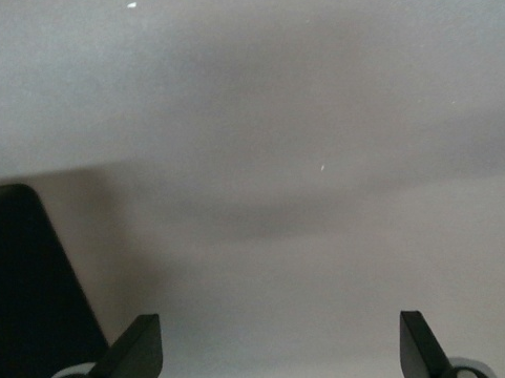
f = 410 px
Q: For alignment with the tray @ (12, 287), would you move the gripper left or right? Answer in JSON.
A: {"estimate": "left"}
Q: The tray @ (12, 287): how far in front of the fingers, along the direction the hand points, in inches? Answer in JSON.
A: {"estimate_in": 3.9}
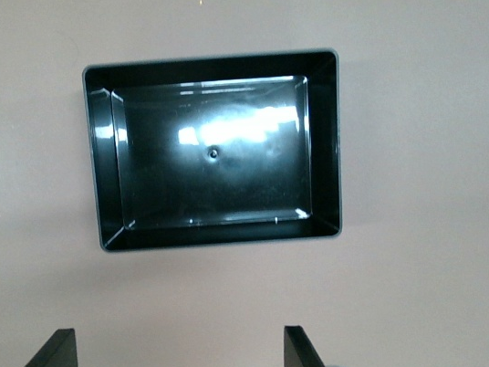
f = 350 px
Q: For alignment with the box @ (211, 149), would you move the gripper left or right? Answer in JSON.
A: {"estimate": "right"}
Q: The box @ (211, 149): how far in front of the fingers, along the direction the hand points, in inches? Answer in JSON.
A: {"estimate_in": 15.6}
